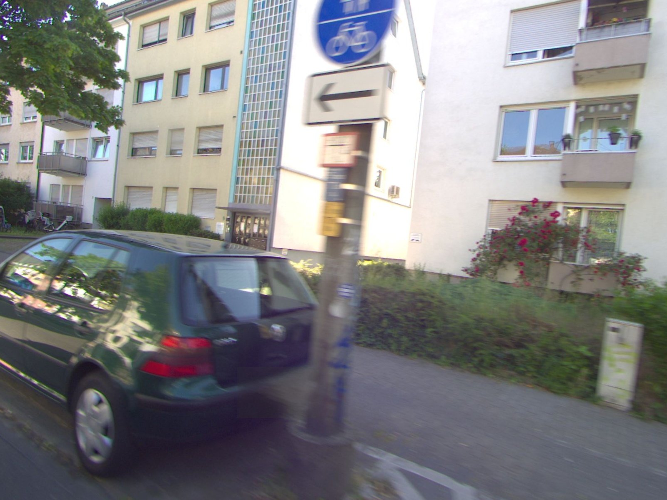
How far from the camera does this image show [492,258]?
1110 centimetres

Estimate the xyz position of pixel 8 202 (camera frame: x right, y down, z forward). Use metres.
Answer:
(-20.39, -2.83, 27.07)

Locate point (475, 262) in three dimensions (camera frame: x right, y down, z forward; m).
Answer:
(4.23, 0.35, 12.05)

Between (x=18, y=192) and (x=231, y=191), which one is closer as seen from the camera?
(x=231, y=191)

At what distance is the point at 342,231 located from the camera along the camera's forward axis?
8.15 ft

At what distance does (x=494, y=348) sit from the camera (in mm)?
5420

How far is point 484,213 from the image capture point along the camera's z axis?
1258cm

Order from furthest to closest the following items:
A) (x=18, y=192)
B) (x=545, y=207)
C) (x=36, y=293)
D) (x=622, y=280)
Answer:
(x=18, y=192) > (x=545, y=207) > (x=622, y=280) > (x=36, y=293)

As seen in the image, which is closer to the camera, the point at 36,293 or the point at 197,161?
the point at 36,293

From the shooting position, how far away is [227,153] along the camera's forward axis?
18334mm

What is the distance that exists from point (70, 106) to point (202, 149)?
33.9 feet

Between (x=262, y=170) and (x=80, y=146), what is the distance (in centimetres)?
1575

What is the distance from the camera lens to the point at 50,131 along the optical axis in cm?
2835

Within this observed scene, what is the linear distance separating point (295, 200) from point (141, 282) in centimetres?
1495

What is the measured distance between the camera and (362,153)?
8.19 feet

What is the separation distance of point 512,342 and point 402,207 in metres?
20.6

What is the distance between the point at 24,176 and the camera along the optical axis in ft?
99.2

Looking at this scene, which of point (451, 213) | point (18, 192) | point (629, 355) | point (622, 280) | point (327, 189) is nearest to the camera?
point (327, 189)

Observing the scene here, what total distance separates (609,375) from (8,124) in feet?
132

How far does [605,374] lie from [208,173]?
1756 cm

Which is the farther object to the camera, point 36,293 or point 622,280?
point 622,280

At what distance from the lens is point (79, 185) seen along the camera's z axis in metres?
25.8

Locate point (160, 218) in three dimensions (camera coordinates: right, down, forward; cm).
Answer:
(-790, -140, 1936)
